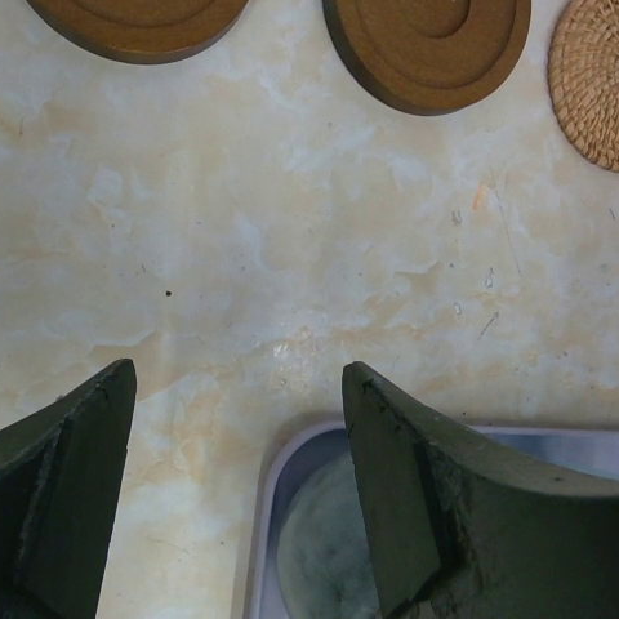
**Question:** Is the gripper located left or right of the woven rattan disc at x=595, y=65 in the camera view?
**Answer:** Left.

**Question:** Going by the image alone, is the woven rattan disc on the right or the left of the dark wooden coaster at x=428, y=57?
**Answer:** Right.

